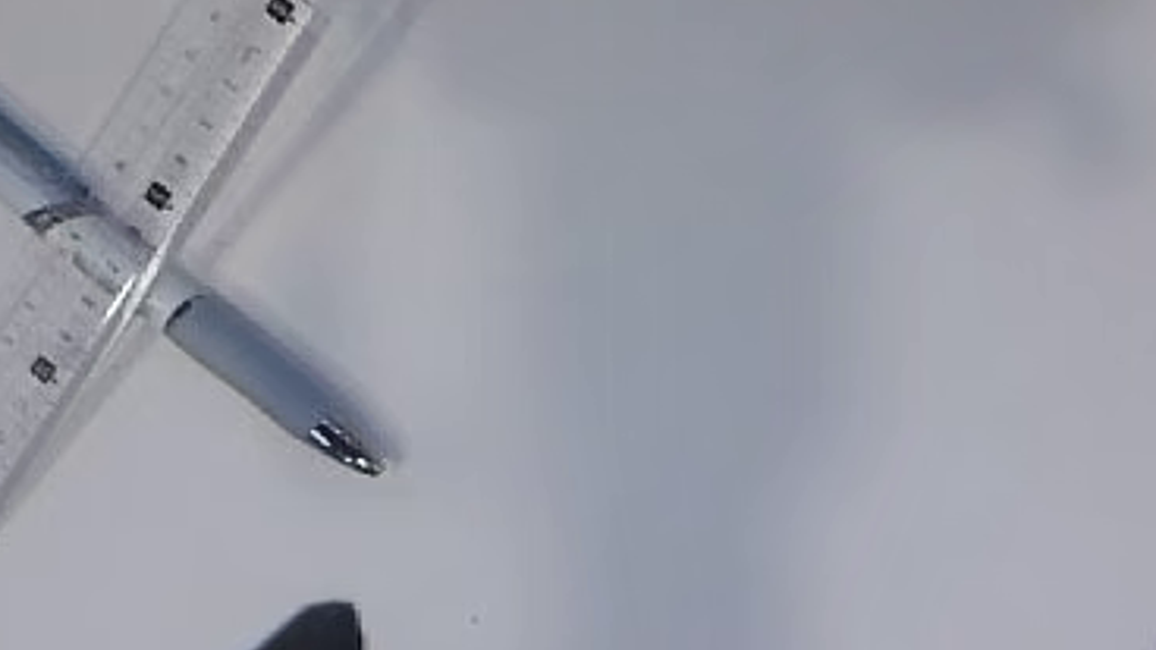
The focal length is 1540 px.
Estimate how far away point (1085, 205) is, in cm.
31.9
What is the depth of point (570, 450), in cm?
33.6
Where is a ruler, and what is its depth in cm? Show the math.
Position in the image: (215, 70)
Opposite edges: (47, 226), (150, 292)
Apparent size = √((150 − 47)² + (292 − 226)²) = 122 px
True size ≈ 2.7 cm
Depth = focal length × true size ÷ apparent size = 1540 × 2.7 ÷ 122 = 34.1 cm
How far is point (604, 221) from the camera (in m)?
0.333
